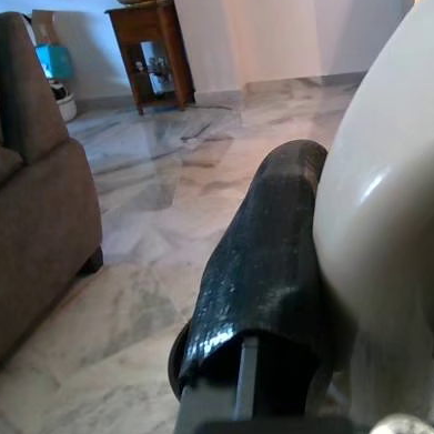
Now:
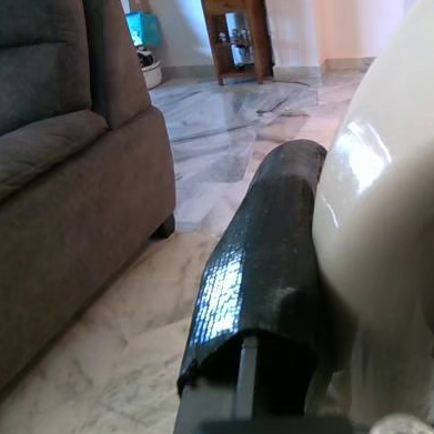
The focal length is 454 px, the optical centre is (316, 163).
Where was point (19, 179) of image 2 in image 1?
out of view
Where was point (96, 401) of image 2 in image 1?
out of view
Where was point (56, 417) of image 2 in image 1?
out of view
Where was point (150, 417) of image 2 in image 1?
out of view
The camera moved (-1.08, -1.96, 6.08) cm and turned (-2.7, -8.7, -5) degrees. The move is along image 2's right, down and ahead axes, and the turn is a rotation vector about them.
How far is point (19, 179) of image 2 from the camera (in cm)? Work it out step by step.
Match in image 1: out of view, so can't triangulate
Depth ≈ 91.7 cm
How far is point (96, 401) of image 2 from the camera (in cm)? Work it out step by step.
Match in image 1: out of view, so can't triangulate
Depth ≈ 99.2 cm
